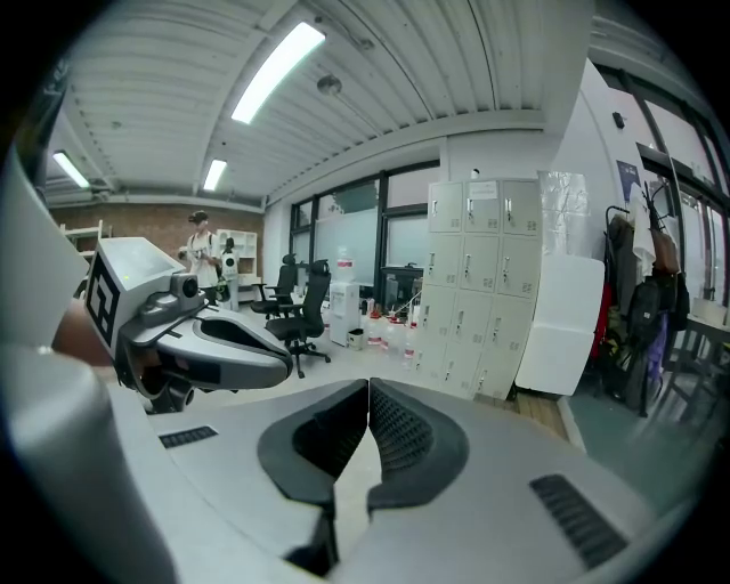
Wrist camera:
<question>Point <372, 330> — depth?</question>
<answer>2.20 meters, roughly.</answer>
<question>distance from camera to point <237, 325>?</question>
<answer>About 0.15 meters from the camera.</answer>
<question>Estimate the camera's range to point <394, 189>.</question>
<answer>About 2.55 meters.</answer>
